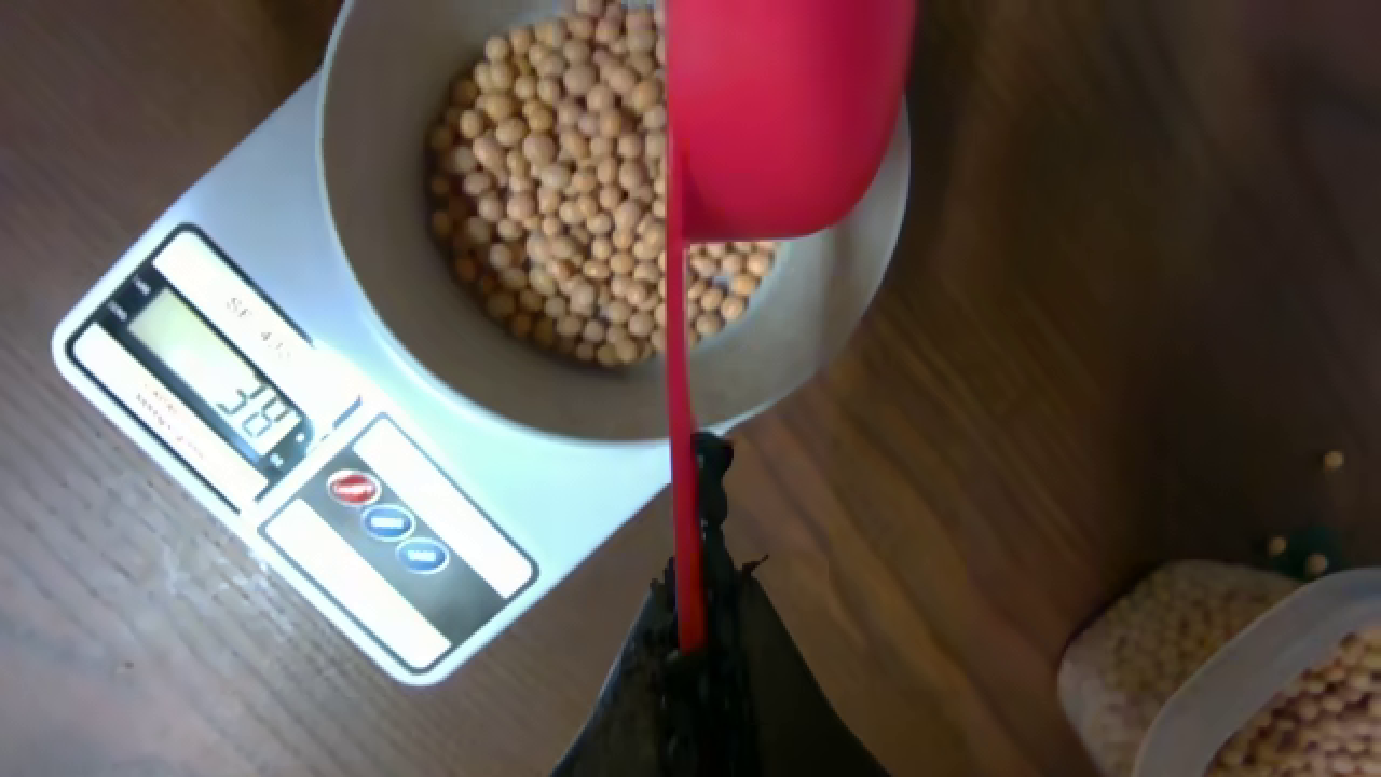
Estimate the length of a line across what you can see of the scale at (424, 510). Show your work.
True span ≈ 15.1 cm
Edges: (173, 207), (538, 596)
Span in pixels = √((538 - 173)² + (596 - 207)²) = 533 px
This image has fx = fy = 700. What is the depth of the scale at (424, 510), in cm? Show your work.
Depth = focal length · true span / span in pixels = 700 · 15.1 / 533 = 19.8 cm
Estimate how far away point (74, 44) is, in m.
0.20
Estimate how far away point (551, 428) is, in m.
0.15
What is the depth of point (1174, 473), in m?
0.26
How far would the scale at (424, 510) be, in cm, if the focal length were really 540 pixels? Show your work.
Depth = focal length · true span / span in pixels = 540 · 15.1 / 533 = 15.3 cm
